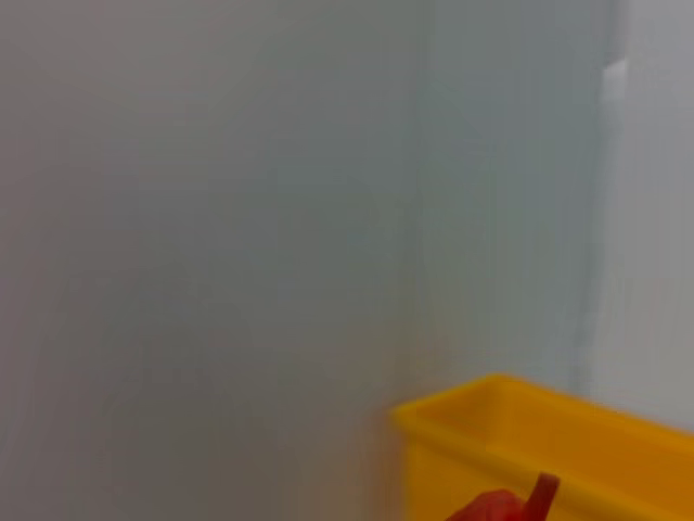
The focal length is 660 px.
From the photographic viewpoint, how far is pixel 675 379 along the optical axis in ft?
2.512

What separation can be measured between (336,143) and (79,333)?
20.2 centimetres

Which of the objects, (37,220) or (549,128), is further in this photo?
(549,128)

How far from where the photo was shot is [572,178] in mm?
770

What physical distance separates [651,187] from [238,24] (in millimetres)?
574

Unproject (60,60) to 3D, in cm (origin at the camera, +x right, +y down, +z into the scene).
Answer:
(-11.9, -8.6, 28.3)

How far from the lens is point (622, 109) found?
0.764m

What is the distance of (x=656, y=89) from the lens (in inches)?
29.29

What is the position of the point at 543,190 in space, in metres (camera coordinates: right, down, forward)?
(0.219, -0.078, 0.712)

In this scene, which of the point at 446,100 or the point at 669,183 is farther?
the point at 669,183

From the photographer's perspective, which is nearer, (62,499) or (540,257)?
(62,499)

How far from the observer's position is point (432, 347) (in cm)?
55.9

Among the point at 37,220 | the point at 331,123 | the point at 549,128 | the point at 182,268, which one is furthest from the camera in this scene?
the point at 549,128

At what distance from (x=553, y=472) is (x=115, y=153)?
396mm

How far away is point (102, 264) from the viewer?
310mm

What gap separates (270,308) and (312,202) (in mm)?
73

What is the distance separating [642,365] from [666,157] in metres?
0.241

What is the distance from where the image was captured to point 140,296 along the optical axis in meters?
0.328

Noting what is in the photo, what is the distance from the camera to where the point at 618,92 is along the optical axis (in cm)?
76.4

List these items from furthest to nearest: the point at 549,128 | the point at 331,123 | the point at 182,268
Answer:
the point at 549,128, the point at 331,123, the point at 182,268

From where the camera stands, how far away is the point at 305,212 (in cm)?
41.3

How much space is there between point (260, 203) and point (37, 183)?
12.9 centimetres

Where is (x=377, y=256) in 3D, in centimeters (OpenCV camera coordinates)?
(2.8, -0.5, 47.9)
